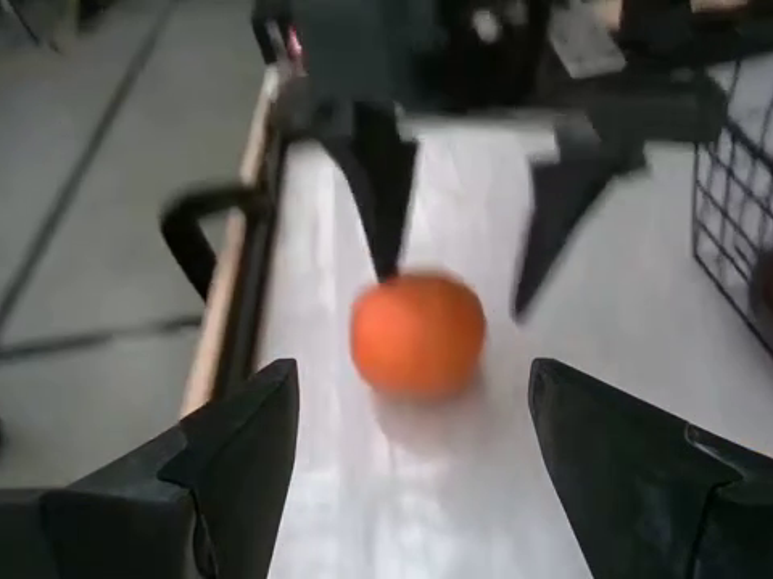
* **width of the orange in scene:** 68 mm
